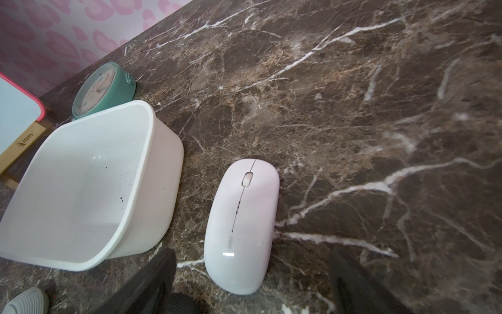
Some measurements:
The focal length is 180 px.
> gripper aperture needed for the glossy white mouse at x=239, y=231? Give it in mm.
57 mm.
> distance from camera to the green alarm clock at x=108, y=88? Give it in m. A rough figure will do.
0.32 m.
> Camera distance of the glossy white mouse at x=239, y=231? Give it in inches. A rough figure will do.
6 in.
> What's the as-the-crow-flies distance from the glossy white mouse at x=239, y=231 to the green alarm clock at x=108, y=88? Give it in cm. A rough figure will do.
35 cm.
